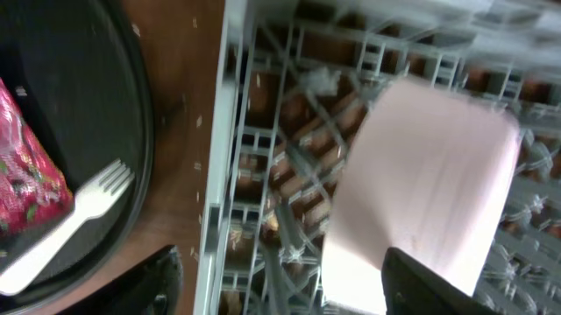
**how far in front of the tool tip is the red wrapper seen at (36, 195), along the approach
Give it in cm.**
About 12.3 centimetres.

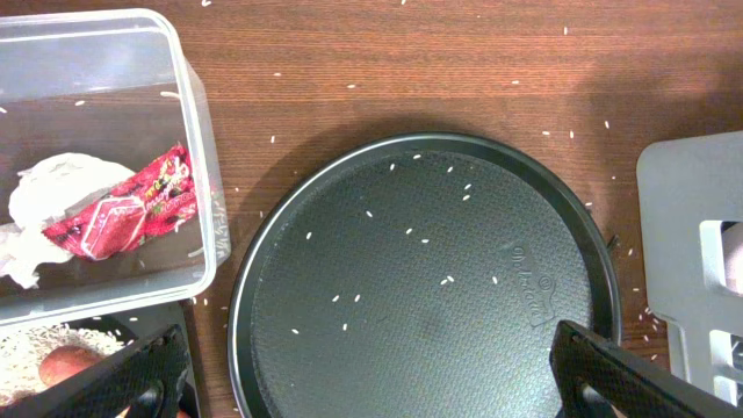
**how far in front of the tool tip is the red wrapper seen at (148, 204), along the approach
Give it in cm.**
About 21.5 centimetres.

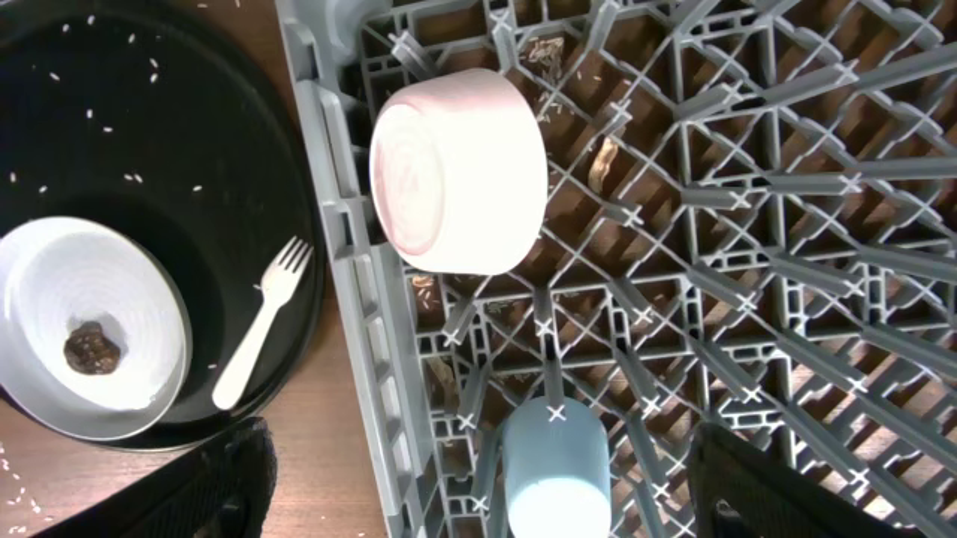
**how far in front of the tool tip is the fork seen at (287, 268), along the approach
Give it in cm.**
About 26.5 centimetres.

